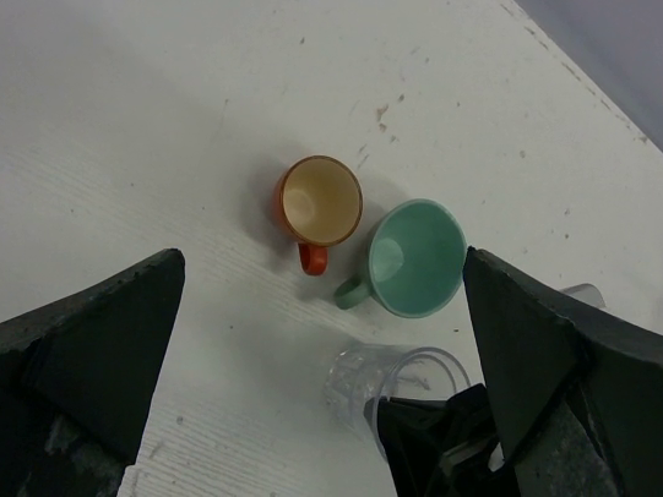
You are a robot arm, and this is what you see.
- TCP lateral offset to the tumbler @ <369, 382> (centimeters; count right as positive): 2.5
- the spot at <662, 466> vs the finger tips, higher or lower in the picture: lower
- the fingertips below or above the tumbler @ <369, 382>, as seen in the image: above
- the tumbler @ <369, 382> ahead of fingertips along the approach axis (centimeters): 5.0
